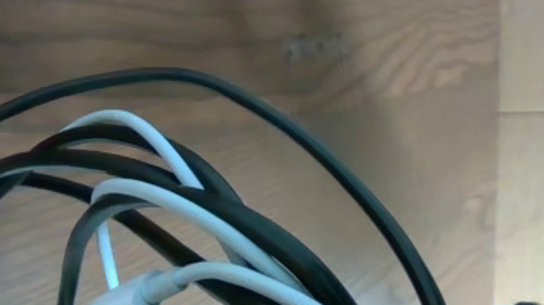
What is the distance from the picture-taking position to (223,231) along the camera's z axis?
3.07 inches

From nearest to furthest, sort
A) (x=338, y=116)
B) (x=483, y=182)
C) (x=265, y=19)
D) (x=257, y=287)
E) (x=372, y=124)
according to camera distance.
(x=257, y=287), (x=265, y=19), (x=338, y=116), (x=372, y=124), (x=483, y=182)

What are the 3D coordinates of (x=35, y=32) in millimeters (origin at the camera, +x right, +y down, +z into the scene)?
(-91, -46, 199)

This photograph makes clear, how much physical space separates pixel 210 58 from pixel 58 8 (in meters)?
0.084

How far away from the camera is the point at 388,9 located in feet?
1.444

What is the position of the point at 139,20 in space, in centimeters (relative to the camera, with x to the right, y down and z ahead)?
(-6.0, -6.0, 23.7)

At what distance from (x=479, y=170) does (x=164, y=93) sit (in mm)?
567

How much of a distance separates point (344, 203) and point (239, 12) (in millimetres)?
176

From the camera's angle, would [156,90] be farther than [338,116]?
No

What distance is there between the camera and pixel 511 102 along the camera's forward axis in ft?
2.464

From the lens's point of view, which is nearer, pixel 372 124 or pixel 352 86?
pixel 352 86

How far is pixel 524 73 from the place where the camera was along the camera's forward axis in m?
0.734

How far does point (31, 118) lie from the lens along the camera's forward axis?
19.7 cm

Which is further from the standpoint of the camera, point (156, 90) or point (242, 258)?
point (156, 90)

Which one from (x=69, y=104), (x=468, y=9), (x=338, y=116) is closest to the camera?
(x=69, y=104)

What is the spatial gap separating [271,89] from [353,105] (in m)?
0.107

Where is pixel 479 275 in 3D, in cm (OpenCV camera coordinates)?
(31.6, 18.7, 73.0)

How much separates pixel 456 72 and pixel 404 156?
0.569 ft

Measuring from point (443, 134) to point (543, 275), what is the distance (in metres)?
0.372

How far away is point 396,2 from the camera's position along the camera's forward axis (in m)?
0.451

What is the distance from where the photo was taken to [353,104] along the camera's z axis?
1.305 feet

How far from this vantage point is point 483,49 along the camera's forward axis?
0.679m

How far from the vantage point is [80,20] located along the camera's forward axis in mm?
213
